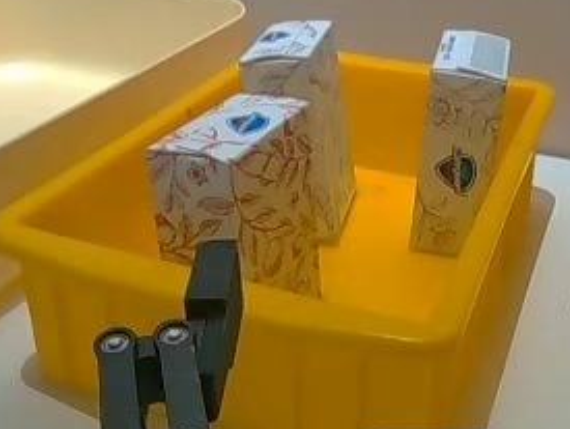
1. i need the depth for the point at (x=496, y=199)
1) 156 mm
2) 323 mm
2)
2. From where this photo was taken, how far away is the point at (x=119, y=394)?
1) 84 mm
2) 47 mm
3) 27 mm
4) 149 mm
4)
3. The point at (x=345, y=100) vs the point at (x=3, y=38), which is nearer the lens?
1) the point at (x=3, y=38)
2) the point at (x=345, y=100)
2)
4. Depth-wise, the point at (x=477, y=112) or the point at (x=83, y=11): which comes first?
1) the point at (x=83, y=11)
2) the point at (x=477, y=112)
2)
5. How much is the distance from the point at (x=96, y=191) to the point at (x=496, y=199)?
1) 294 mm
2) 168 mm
2)
